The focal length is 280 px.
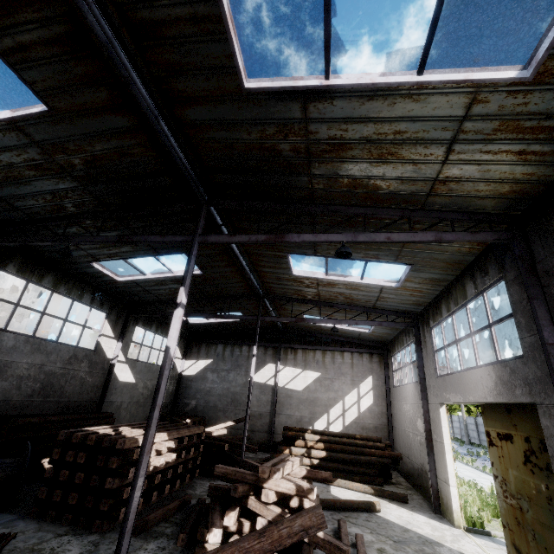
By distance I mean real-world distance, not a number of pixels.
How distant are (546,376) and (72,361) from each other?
16.8 metres

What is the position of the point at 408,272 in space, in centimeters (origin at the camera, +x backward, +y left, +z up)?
(-994, -470, 17)

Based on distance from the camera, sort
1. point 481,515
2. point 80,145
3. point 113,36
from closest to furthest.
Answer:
point 113,36 → point 80,145 → point 481,515

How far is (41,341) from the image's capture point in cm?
1147

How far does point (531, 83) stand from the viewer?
4.10 meters

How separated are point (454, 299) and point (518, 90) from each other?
7118 mm

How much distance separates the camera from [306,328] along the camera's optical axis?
21.0 m

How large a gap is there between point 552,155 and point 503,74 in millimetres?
2078

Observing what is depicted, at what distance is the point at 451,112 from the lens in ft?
15.4

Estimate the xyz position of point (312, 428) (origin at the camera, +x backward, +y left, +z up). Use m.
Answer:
(-19.30, -2.50, -10.52)

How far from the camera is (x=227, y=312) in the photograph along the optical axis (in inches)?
727

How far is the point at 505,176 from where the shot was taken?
5.62 metres

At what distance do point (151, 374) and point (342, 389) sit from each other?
1335cm

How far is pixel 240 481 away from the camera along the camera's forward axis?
6941 mm

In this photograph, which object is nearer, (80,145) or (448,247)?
(80,145)

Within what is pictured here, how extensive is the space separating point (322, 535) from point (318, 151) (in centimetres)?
809

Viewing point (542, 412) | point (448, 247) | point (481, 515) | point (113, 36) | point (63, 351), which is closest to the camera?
point (113, 36)

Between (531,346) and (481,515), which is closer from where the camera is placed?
(531,346)

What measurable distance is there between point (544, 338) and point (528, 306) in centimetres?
100

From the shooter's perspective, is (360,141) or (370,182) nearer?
(360,141)

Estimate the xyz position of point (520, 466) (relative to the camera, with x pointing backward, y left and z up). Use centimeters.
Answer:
(-661, -581, -451)

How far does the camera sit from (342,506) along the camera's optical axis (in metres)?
9.85

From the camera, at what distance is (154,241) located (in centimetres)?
792
